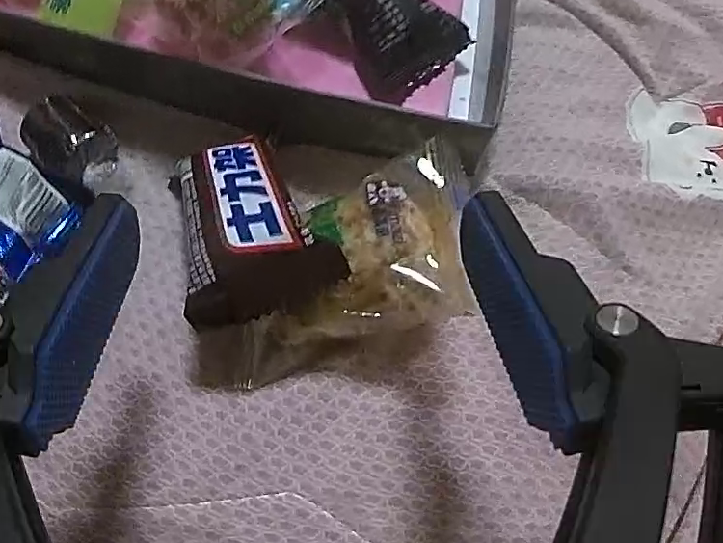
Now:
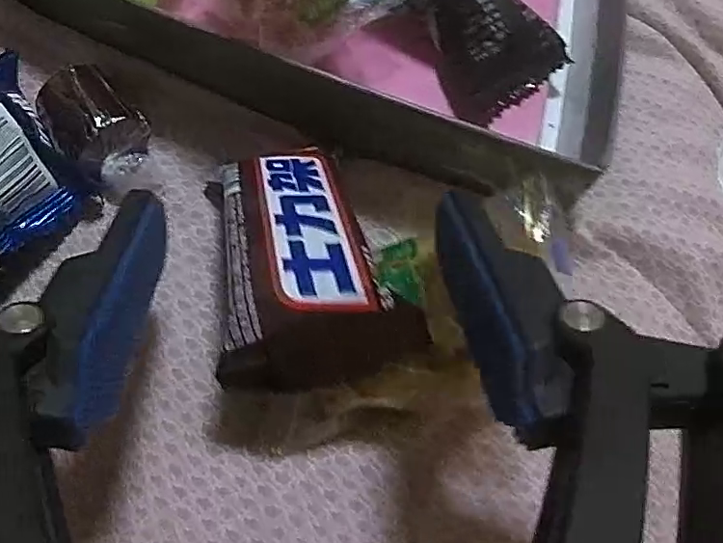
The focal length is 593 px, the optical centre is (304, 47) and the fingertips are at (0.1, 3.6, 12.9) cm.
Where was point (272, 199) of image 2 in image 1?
[217, 178]
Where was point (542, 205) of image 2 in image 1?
[442, 161]
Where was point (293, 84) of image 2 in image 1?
[231, 89]
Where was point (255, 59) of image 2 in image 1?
[198, 72]
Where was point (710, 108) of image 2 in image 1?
[616, 67]
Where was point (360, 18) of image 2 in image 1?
[279, 28]
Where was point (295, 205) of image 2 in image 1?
[235, 180]
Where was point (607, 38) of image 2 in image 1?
[502, 17]
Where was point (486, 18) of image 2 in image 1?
[387, 15]
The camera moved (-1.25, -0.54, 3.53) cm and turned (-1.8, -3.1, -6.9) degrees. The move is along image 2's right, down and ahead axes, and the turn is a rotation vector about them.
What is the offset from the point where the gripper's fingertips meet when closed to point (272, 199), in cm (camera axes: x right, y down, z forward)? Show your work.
Match in image 1: (217, 178)
Lens distortion: small
Without the rotation = (217, 178) rotated by (1.8, 3.1, 6.9) degrees = (236, 148)
Disparity in y = 148 − 199 = -51 px
Pixels from centre = 148 − 47 = 101 px
Depth = (focal length × move down − pixels from centre × move ahead) ÷ disparity = (593 × (-0.54) − 101 × 3.53) ÷ (-51) = (-320.22 − 356.53) ÷ (-51) = -676.75 ÷ (-51) = 13.3 cm
Right of the camera = (x − centre x) × depth ÷ focal length = (272 − 304) × 13.3 ÷ 593 = -0.7 cm
Down from the camera = (y − centre y) × depth ÷ focal length = (199 − 47) × 13.3 ÷ 593 = 3.4 cm
Offset = (right, down, depth) − fingertips = (-0.7, 3.4, 13.3) − (0.1, 3.6, 12.9) = (-0.8, -0.2, 0.4) cm
If I closed now, would that point be between the fingertips? yes
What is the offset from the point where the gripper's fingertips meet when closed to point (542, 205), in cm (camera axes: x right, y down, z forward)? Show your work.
Match in image 1: (442, 161)
Lens distortion: too large to triangulate
Depth ≈ 13.5 cm
Right of the camera ≈ 5.9 cm
Down from the camera ≈ 3.9 cm
Offset = (right, down, depth) − fingertips = (5.9, 3.9, 13.5) − (0.1, 3.6, 12.9) = (5.8, 0.3, 0.6) cm
If I closed now, would that point be between the fingertips? no
